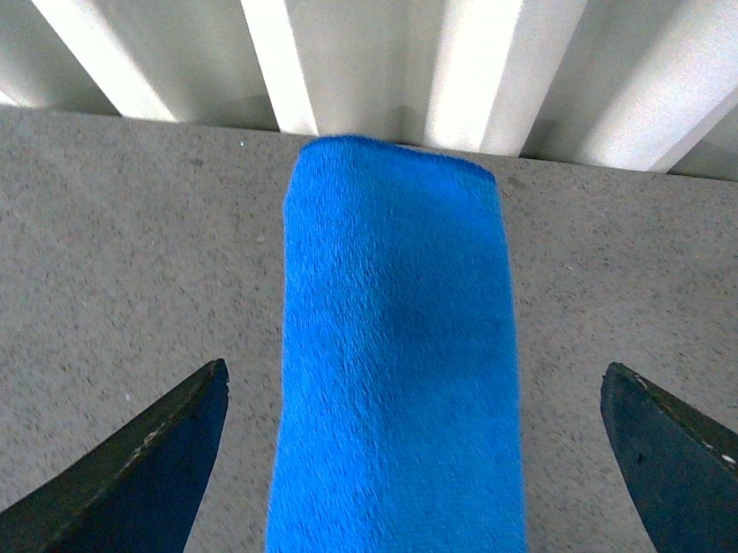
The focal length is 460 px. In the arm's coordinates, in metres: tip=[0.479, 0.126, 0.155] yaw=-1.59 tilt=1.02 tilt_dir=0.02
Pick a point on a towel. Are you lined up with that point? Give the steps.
Towel: pixel (398, 460)
Spot straight below the gripper: (399, 445)
Error right in the image ≈ 0.000 m
Error up in the image ≈ -0.005 m
Image right, in the arm's axes = (cos(yaw), sin(yaw)) = (cos(-1.59), sin(-1.59)) = (-0.019, -1.000)
Image up, in the arm's axes = (-sin(yaw), cos(yaw)) = (1.000, -0.019)
Move = error right × image right + error up × image up = 0.000 × (-0.019, -1.000) + (-0.005) × (1.000, -0.019) = (-0.005, 0.000) m
Goal = tip + move = (0.479, 0.126) + (-0.005, 0.000) = (0.474, 0.126) m
Distance to move = √((-0.005)² + 0.000²) = 0.005 m
Lined up (within 0.02 m)? 0.005 < 0.02, so yes
